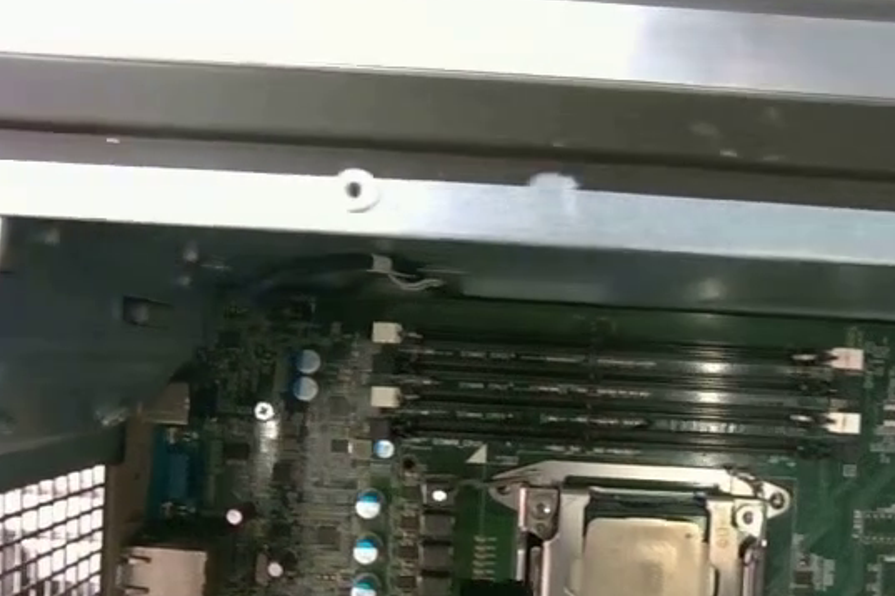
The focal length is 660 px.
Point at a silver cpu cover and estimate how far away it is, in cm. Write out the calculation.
Position in the image: (640, 555)
Opposite edges: (518, 562), (761, 574)
Size in pixels = sqrt((761 - 518)**2 + (574 - 562)**2) = 243 px
Real size ~ 8.1 cm
Depth = focal length * real size / size in pixels = 660 * 8.1 / 243 = 22.0 cm
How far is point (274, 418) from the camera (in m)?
0.224
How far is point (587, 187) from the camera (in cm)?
7.7
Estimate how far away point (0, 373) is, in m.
0.105
